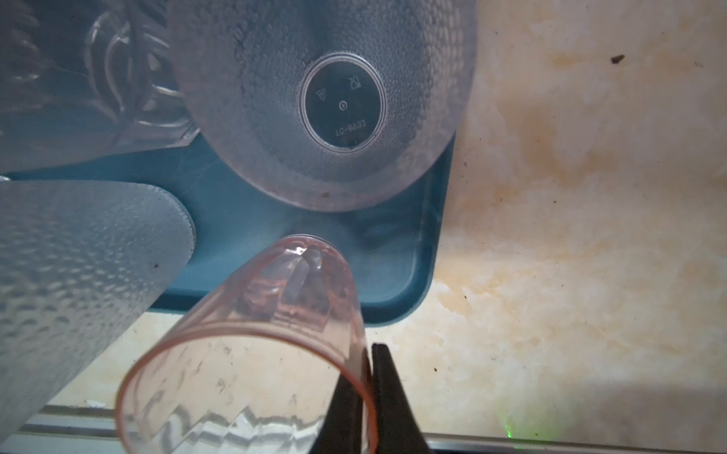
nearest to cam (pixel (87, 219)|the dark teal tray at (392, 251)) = pixel (87, 219)
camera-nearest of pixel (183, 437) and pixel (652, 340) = pixel (183, 437)
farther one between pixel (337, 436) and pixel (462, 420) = pixel (462, 420)
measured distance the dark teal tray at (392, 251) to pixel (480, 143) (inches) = 3
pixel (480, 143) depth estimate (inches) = 6
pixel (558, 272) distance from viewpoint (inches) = 7
